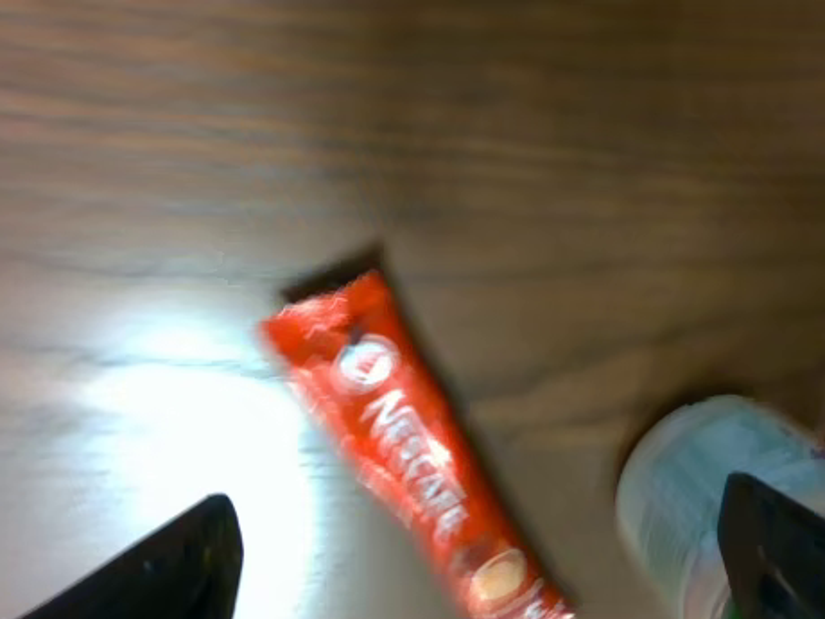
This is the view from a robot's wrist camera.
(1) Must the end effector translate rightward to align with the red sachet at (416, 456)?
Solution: no
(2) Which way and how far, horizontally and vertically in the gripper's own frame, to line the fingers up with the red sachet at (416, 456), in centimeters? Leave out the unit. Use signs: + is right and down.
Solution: (-1.4, 3.5)
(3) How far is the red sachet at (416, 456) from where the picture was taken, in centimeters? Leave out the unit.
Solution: 16.9
